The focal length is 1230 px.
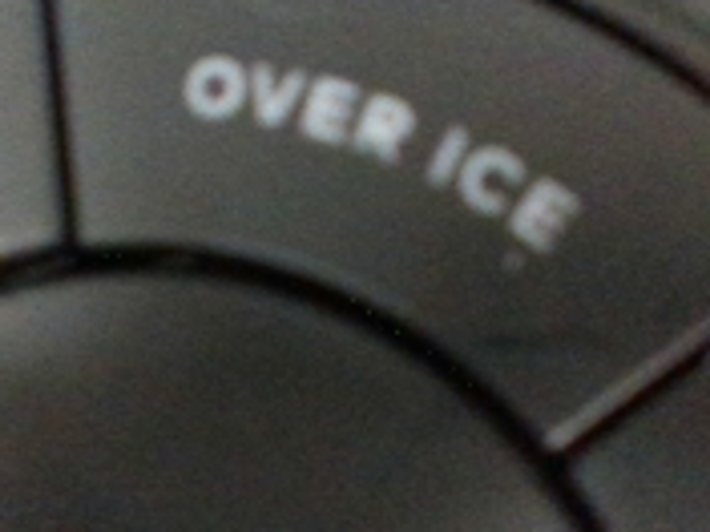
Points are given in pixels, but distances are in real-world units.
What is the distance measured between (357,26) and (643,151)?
0.038 feet

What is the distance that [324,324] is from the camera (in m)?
0.05

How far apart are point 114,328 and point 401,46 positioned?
15mm

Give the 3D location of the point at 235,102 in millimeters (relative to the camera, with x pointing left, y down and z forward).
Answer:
(5, -6, 47)

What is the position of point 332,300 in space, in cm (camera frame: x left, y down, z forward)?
(0.1, 0.1, 4.6)

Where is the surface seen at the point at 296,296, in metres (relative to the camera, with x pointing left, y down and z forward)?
(0.002, 0.001, 0.046)

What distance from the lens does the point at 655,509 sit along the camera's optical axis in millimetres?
44

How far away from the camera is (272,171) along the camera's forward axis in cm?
4.7

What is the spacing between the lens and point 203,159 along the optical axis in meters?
0.05

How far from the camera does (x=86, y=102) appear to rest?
4.8 cm

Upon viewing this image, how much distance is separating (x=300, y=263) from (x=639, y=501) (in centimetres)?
1.5

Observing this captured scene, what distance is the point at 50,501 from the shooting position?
48mm

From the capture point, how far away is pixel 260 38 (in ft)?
0.15

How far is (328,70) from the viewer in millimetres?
47

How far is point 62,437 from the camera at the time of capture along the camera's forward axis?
0.05 m

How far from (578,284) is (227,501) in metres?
0.01
